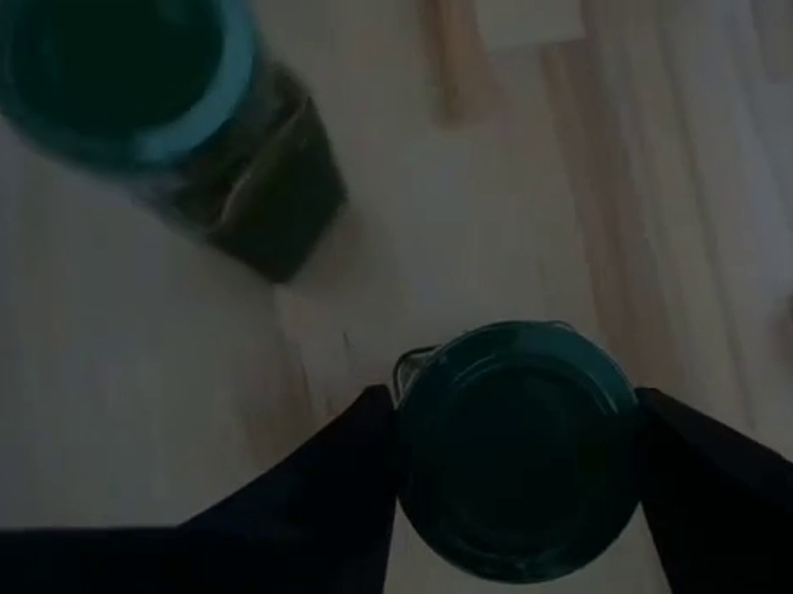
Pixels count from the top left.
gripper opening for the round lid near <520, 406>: 39 mm
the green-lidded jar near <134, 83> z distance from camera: 95 mm
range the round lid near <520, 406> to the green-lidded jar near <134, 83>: 85 mm
